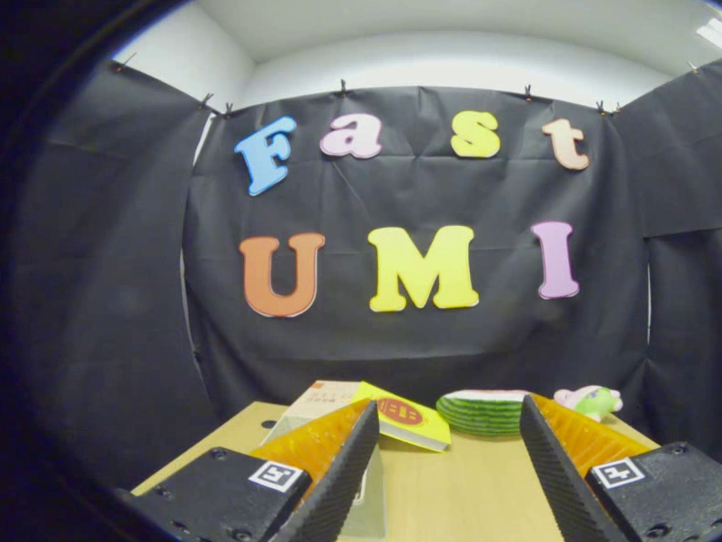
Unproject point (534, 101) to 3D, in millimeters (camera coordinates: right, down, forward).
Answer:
(694, -904, 929)

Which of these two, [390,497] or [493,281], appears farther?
[493,281]

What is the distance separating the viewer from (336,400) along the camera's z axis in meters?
0.73

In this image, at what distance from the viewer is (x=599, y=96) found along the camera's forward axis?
0.84 meters

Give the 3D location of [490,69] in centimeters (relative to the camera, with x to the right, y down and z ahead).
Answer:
(51.7, -115.9, 100.1)

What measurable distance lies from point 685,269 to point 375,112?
4.566 ft

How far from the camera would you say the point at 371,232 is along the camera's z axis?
3.290 ft

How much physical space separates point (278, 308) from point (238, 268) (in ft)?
0.86

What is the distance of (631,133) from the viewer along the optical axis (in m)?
0.70

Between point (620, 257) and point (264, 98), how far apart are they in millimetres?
1883

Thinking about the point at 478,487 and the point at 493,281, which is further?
the point at 493,281

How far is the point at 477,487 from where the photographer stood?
15.43 inches

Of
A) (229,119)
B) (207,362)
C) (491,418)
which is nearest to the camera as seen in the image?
(491,418)

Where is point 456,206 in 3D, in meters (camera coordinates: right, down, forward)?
(0.317, -0.258, 0.947)

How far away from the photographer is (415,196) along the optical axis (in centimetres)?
98.3

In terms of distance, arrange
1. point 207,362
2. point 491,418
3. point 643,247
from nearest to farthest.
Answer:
point 491,418 < point 643,247 < point 207,362

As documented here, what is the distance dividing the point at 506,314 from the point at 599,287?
0.38m

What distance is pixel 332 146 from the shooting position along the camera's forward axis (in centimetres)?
109.0

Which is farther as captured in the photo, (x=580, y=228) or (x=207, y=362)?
(x=207, y=362)

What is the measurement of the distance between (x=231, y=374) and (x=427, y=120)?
137.6 cm

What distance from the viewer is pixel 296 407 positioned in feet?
2.24

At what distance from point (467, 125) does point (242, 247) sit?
1.04m

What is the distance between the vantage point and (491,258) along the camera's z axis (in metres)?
0.89
